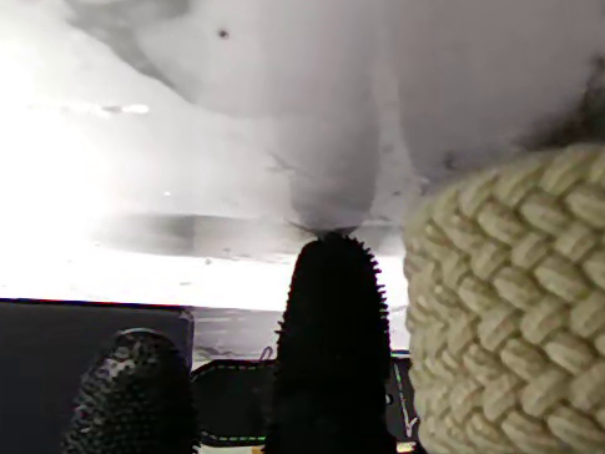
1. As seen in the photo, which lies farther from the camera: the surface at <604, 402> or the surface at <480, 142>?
Farther: the surface at <480, 142>
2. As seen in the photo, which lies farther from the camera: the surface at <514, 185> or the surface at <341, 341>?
Farther: the surface at <341, 341>
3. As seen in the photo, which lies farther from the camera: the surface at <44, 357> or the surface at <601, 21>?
Farther: the surface at <44, 357>
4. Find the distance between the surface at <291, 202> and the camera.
It's roughly 11.9 cm from the lens.
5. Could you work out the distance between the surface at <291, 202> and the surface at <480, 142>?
I'd say 3.6 cm.
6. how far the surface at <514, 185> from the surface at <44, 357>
The distance is about 13.0 cm.
